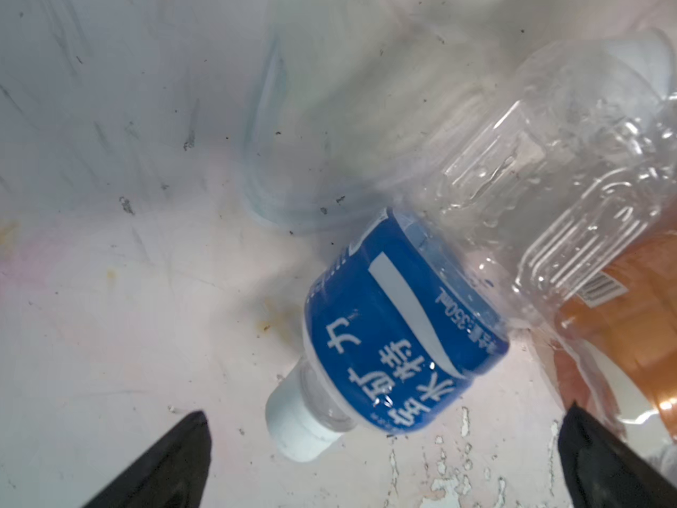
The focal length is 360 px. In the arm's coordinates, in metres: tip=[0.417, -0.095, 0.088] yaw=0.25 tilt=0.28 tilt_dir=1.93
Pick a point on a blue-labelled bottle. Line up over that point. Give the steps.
Blue-labelled bottle: pixel (405, 334)
Spot straight below the gripper: (381, 392)
Error right in the picture ≈ 0.006 m
Error up in the picture ≈ 0.017 m
Picture right, in the arm's axes = (cos(yaw), sin(yaw)) = (cos(0.25), sin(0.25)) = (0.969, 0.247)
Picture up, in the arm's axes = (-sin(yaw), cos(yaw)) = (-0.247, 0.969)
Move = error right × picture right + error up × picture up = 0.006 × (0.969, 0.247) + 0.017 × (-0.247, 0.969) = (0.002, 0.018) m
Goal = tip + move = (0.417, -0.095) + (0.002, 0.018) = (0.419, -0.077) m
Distance to move = √(0.002² + 0.018²) = 0.018 m
Lined up before moving (within 0.02 m)? 0.018 < 0.02, so yes
